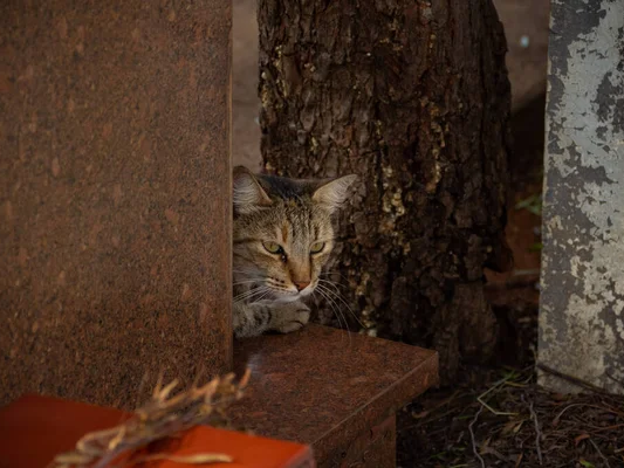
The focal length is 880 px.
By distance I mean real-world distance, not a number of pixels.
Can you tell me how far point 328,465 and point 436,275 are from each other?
1542 millimetres

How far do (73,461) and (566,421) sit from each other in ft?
7.92

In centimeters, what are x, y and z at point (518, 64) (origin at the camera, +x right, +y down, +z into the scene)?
(131, -107, 557)

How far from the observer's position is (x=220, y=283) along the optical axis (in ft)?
6.96

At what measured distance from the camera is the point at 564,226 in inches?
127

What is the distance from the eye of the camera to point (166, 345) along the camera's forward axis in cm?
197

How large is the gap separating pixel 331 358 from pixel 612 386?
1.30 metres

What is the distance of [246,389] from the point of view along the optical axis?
2.21 meters

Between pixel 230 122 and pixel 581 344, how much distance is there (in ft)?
5.99

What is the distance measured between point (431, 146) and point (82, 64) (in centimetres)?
207

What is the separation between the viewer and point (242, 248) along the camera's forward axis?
2989 millimetres

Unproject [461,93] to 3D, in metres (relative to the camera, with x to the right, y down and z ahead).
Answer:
(0.60, -0.56, 3.49)

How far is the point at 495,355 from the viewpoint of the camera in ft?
12.9

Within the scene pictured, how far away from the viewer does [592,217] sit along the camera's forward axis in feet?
10.2

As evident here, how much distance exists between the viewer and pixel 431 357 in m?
2.54

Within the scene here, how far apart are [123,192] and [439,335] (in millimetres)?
2226

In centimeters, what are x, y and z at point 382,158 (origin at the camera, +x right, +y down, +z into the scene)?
(28, -30, 345)

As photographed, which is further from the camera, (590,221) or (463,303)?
(463,303)

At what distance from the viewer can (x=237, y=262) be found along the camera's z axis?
118 inches

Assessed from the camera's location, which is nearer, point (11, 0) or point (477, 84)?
point (11, 0)

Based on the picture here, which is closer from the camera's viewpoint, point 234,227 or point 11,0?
point 11,0

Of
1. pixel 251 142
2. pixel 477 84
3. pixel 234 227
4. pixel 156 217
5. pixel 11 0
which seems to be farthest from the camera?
pixel 251 142

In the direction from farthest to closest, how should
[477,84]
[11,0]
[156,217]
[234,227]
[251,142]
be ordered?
[251,142], [477,84], [234,227], [156,217], [11,0]
